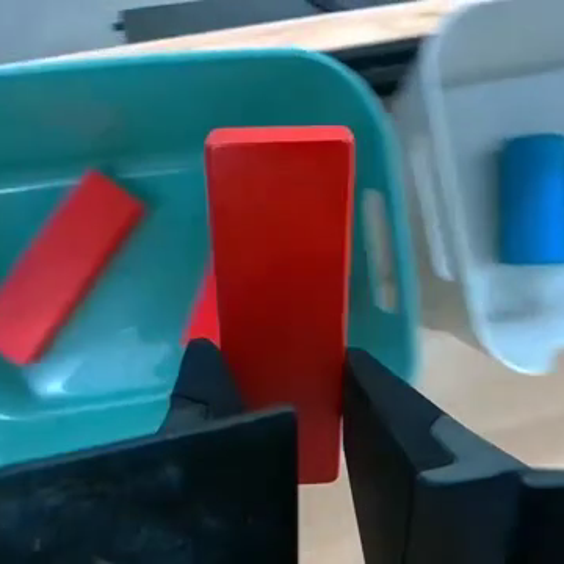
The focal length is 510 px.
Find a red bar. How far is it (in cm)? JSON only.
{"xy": [279, 166], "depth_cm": 8.2}
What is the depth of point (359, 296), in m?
0.227
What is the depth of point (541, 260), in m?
0.239
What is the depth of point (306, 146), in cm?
8.1
